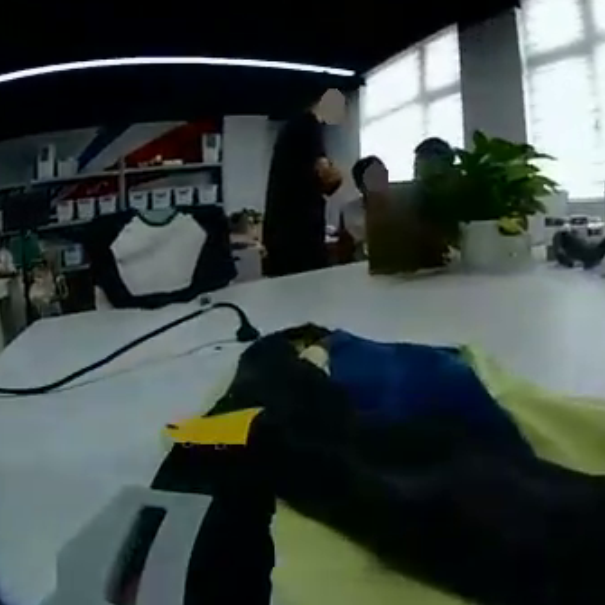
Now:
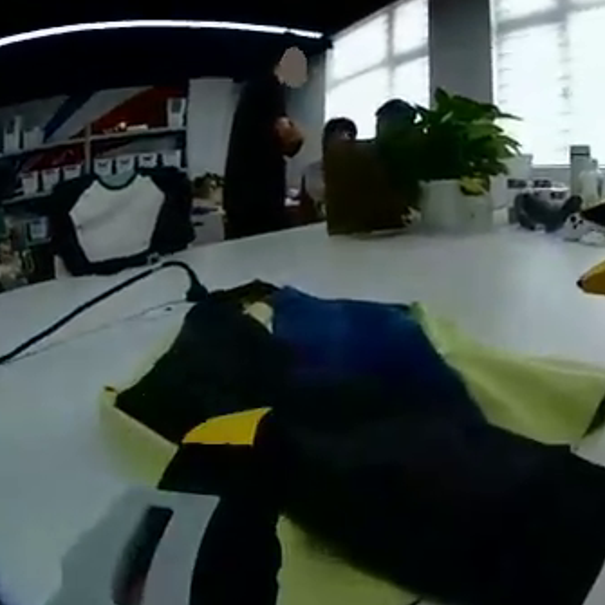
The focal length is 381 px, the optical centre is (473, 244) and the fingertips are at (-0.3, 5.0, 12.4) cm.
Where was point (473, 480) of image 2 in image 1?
[527, 508]
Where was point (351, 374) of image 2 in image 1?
[408, 415]
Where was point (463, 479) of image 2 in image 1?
[518, 508]
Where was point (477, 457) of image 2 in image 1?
[528, 489]
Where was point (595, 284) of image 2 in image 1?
out of view
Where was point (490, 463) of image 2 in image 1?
[538, 492]
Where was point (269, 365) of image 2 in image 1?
[327, 407]
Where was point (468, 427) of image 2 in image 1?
[520, 462]
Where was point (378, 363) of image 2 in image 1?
[433, 405]
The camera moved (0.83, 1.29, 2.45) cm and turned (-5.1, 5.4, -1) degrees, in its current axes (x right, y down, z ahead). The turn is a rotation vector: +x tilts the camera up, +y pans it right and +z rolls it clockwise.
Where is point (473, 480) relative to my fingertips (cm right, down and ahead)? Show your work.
Match in image 1: (527, 508)
Lens distortion: too large to triangulate
Depth ≈ 14.1 cm
Right of the camera ≈ 0.0 cm
Down from the camera ≈ 10.1 cm
From the fingertips = (right, down, depth) − fingertips = (0.0, 10.1, 14.1) − (-0.3, 5.0, 12.4) = (0.3, 5.1, 1.7) cm
Would closing now pinch that exact spot? no
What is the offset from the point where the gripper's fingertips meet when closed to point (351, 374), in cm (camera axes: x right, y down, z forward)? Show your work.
Match in image 1: (408, 415)
Lens distortion: too large to triangulate
Depth ≈ 22.5 cm
Right of the camera ≈ -7.9 cm
Down from the camera ≈ 8.3 cm
From the fingertips = (right, down, depth) − fingertips = (-7.9, 8.3, 22.5) − (-0.3, 5.0, 12.4) = (-7.6, 3.3, 10.1) cm
Would closing now pinch that exact spot? no
